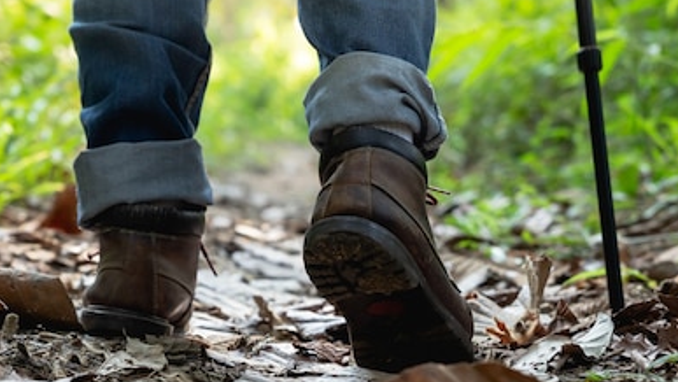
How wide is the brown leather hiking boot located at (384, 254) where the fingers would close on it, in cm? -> 11.0
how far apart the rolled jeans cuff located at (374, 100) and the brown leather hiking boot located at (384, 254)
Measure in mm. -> 137
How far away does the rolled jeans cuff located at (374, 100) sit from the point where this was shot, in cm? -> 138.3
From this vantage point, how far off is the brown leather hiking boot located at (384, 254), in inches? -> 52.7
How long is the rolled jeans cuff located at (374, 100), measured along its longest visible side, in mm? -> 115
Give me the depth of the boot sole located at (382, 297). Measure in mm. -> 1395
